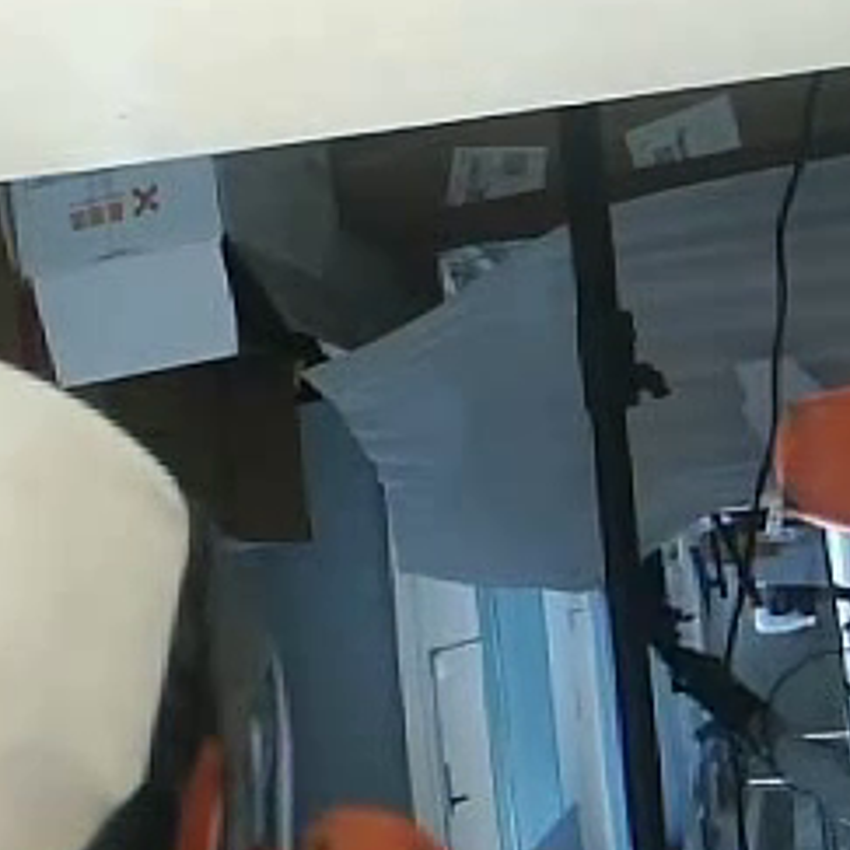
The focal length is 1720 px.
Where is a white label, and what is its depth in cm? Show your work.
Pixel: (694, 131)
Edges: (627, 147), (736, 120)
Apparent span = √((736 - 627)² + (147 - 120)²) = 112 px
Actual span ≈ 10.4 cm
Distance from the camera = focal length · actual span / apparent span = 1720 · 10.4 / 112 = 159.7 cm
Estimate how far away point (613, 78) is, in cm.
72.1
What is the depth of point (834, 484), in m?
0.32
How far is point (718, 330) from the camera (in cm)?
162.4
